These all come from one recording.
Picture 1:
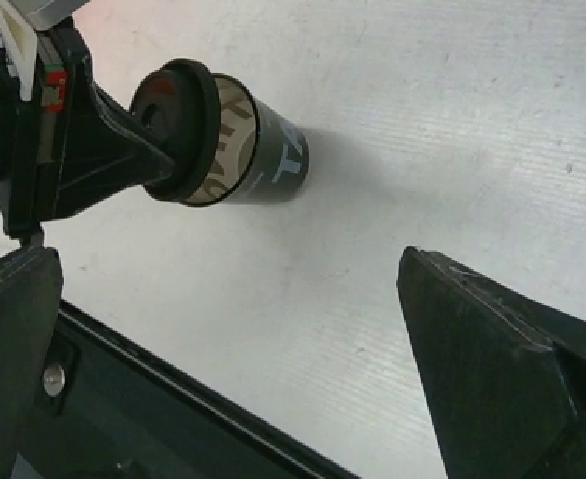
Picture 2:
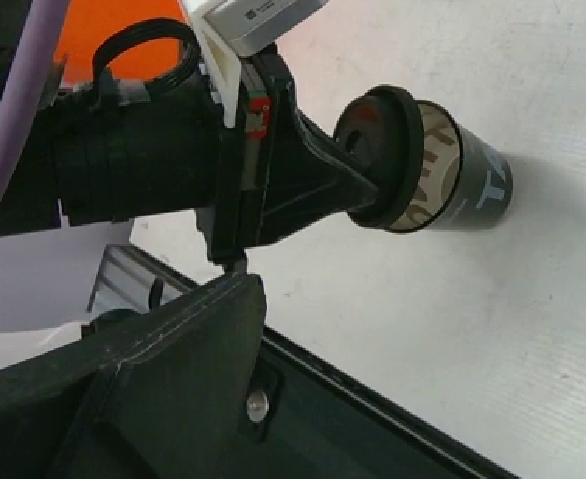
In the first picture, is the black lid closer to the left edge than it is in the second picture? yes
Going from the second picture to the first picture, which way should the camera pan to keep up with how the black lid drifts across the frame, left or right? left
